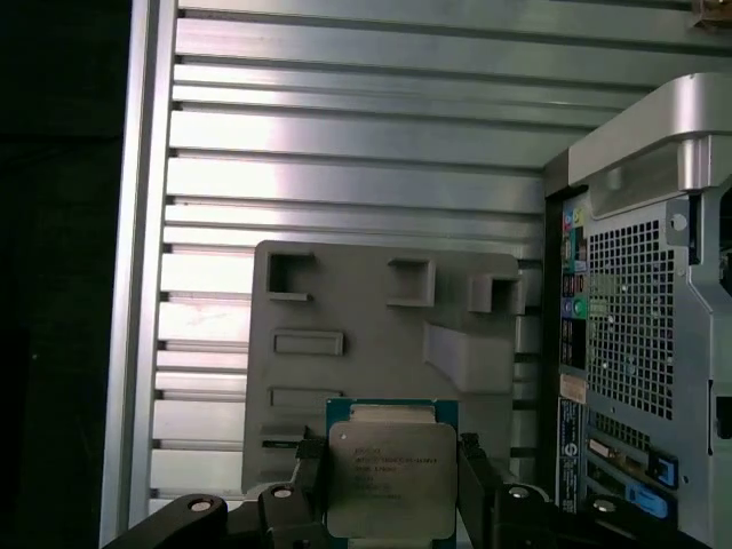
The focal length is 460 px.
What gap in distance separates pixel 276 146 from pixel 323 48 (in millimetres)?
95

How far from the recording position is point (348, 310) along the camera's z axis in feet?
1.216

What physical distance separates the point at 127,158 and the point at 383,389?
0.934 ft

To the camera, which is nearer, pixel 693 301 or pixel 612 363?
pixel 693 301

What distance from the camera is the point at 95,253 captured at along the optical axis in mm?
1182

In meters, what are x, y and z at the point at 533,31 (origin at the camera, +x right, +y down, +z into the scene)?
(0.149, -0.218, 0.395)

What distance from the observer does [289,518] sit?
9.6 cm

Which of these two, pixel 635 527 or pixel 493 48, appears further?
pixel 493 48

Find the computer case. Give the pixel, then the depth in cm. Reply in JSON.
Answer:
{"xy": [641, 287], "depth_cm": 27.2}

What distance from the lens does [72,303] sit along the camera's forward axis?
1.177 metres

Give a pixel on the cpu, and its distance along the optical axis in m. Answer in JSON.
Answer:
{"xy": [394, 480], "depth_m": 0.149}

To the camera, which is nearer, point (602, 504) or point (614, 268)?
point (602, 504)

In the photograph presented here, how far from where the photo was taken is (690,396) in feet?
0.745

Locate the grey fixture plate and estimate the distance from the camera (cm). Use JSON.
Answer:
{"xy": [378, 321], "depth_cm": 37.1}

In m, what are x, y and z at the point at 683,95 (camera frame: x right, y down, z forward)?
(0.160, -0.092, 0.225)

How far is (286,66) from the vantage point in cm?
38.4

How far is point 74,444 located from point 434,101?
4.143ft

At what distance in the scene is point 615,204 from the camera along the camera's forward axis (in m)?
0.304

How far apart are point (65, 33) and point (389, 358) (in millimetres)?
1353

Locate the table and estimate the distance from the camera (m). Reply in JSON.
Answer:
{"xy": [342, 172], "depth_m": 0.383}

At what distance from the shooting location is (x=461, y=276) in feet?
1.238
